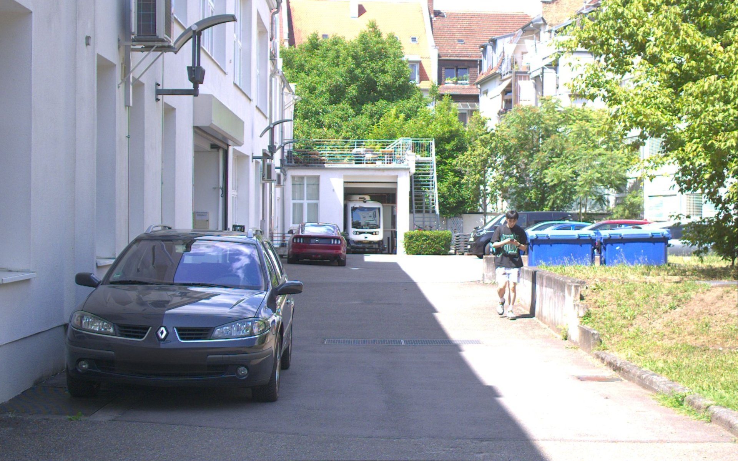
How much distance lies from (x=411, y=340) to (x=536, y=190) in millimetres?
49265

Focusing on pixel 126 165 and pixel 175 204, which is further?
pixel 175 204

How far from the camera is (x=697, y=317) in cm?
1606

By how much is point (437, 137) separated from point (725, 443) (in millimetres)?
61303

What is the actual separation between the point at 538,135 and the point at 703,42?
1907 inches

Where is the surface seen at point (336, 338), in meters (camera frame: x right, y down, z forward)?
(-0.41, 1.54, 18.20)

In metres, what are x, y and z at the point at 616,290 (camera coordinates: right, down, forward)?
(3.35, 0.86, 17.68)

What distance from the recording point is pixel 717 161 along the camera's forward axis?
56.7 ft

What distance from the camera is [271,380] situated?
1054 centimetres

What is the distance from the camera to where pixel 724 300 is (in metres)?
16.5

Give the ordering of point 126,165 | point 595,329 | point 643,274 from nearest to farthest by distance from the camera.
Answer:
point 126,165 < point 595,329 < point 643,274

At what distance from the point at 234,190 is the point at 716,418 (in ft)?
66.3

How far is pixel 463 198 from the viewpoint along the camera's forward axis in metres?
69.6

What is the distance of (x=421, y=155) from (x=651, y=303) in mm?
42687

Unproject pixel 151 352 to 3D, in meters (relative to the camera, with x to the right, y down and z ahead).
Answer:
(-1.68, 0.98, 10.26)

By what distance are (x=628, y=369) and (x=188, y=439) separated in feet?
21.0

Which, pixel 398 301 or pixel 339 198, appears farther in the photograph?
pixel 339 198

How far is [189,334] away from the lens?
411 inches

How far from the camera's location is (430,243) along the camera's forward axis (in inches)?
2254

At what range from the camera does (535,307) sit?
22.7m

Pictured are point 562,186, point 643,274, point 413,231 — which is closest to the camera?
point 643,274

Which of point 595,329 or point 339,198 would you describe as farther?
point 339,198

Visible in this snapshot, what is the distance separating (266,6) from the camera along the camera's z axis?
3602 cm
